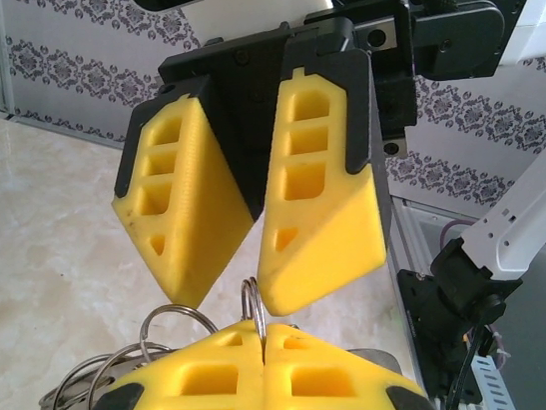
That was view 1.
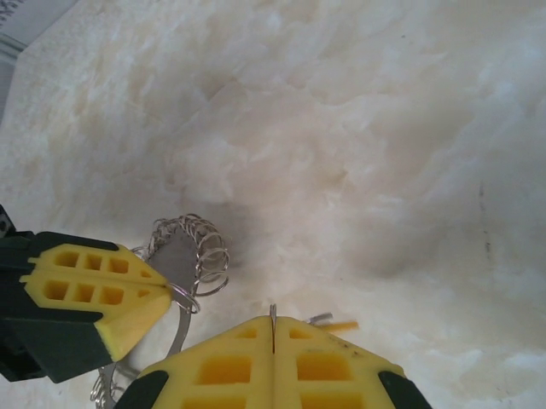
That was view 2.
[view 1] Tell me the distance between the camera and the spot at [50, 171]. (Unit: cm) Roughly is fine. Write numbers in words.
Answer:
Fifty-eight centimetres
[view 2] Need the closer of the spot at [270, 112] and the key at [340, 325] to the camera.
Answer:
The key at [340, 325]
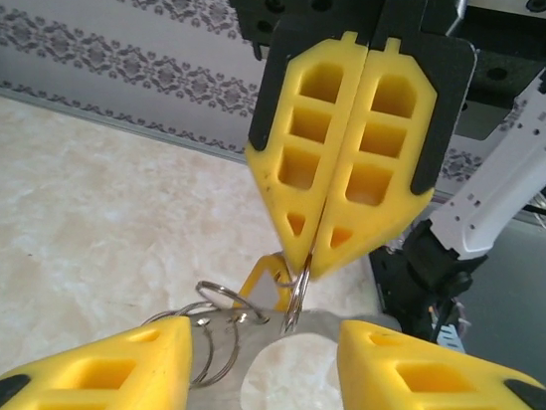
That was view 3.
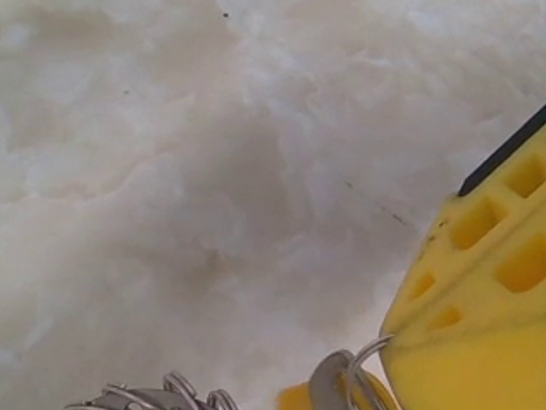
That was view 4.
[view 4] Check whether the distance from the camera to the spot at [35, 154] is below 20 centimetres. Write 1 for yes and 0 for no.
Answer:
0
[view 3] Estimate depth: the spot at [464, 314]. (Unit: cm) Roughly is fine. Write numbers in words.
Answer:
Sixty centimetres
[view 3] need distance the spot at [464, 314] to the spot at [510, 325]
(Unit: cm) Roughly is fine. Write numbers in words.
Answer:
Nine centimetres
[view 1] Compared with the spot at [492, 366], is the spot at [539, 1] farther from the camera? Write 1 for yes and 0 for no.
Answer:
0
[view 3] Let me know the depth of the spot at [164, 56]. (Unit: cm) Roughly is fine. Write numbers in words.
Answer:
Sixty-five centimetres
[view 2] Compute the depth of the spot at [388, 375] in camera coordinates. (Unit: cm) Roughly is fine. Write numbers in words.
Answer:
Six centimetres
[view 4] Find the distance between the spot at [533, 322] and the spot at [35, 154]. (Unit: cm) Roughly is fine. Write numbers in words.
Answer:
Twenty-one centimetres
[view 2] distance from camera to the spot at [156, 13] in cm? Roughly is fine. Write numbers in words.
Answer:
Thirty-six centimetres
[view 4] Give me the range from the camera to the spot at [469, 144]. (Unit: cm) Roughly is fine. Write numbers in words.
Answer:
Thirty-one centimetres
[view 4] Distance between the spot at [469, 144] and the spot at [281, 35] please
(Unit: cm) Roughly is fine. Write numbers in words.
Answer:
Ten centimetres
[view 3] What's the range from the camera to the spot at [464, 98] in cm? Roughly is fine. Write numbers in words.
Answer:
Ten centimetres
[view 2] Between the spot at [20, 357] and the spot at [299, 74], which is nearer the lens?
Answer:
The spot at [20, 357]
